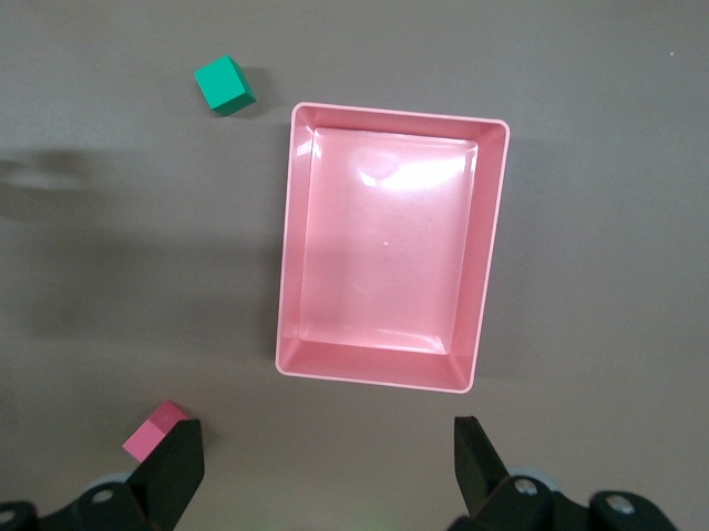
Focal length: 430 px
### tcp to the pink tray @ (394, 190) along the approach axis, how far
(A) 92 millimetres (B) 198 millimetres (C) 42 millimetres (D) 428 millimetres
D

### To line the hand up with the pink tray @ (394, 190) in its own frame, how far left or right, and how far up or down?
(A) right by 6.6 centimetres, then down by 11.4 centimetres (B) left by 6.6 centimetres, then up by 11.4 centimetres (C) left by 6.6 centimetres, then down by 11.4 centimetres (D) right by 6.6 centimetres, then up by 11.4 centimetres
D

